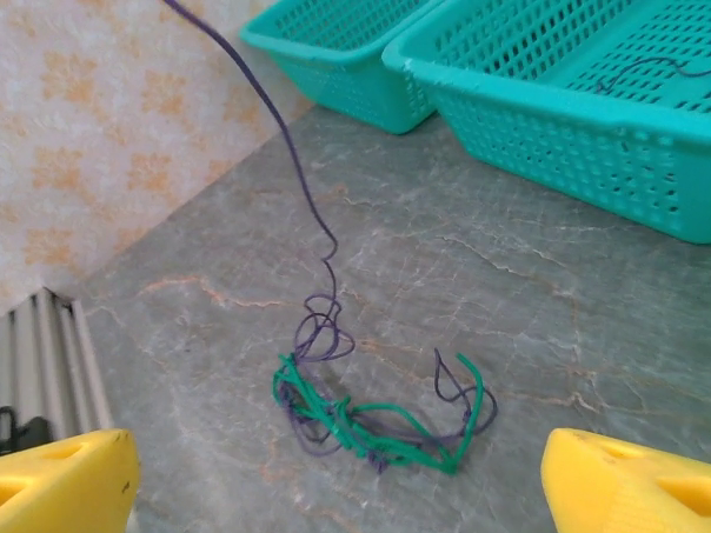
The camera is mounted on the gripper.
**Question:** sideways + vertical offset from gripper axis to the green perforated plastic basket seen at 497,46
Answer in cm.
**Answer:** right: 12.7 centimeters, then up: 8.0 centimeters

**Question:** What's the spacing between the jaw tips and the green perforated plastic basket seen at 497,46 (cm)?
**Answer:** 37.4 centimeters

